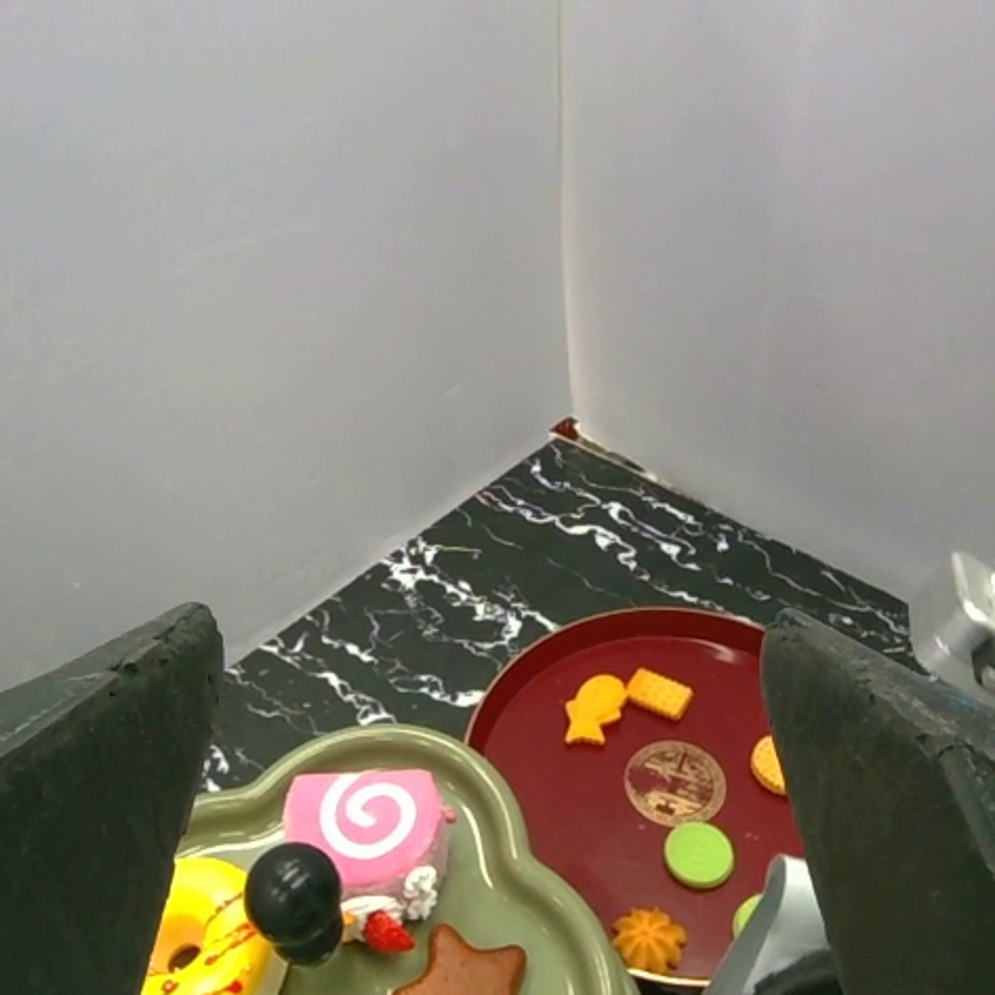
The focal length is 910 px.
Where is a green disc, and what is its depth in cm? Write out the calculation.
Location: (695, 850)
Edge pixels: (665, 856), (733, 856)
Size in pixels = 733 - 665 = 68 px
True size ≈ 4.4 cm
Distance = focal length × true size / size in pixels = 910 × 4.4 / 68 = 58.9 cm
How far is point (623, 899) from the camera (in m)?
0.583
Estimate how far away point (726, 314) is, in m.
0.796
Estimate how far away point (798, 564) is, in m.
0.820
